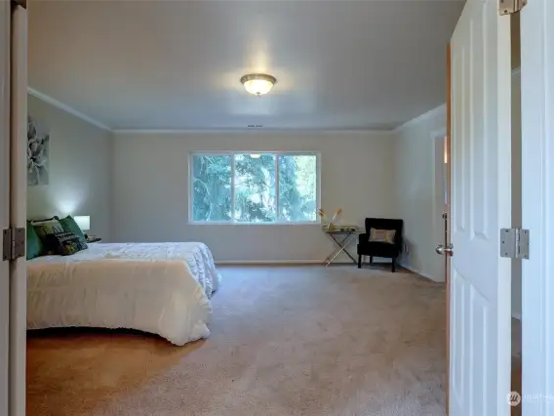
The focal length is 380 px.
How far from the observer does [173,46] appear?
277 centimetres

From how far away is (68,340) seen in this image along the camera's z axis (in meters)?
2.94

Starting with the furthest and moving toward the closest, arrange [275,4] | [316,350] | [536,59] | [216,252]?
1. [216,252]
2. [316,350]
3. [275,4]
4. [536,59]

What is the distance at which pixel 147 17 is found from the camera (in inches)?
91.5

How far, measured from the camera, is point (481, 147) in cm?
135

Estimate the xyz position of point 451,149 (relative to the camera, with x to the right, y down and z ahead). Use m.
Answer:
(0.80, -0.27, 1.75)

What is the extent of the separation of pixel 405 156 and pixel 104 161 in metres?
4.76

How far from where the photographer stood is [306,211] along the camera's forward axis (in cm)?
653

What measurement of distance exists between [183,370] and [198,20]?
2.24m

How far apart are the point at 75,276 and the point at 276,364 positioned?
1746mm

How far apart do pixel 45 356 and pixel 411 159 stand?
17.0 feet

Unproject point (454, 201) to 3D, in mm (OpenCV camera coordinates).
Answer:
(783, -28, 1693)

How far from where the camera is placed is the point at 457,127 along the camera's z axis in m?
1.64

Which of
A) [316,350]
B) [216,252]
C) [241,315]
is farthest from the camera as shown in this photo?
[216,252]

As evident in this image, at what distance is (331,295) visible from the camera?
172 inches

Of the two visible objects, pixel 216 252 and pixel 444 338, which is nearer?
pixel 444 338

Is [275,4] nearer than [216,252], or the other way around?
[275,4]

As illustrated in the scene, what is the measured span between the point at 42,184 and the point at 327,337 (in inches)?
135

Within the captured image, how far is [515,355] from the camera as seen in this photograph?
236 cm

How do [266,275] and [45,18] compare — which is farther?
[266,275]

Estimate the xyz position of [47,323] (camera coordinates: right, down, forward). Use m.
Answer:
(-1.85, 0.93, 2.98)

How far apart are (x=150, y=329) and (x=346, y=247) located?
415 centimetres

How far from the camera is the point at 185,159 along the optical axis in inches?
249
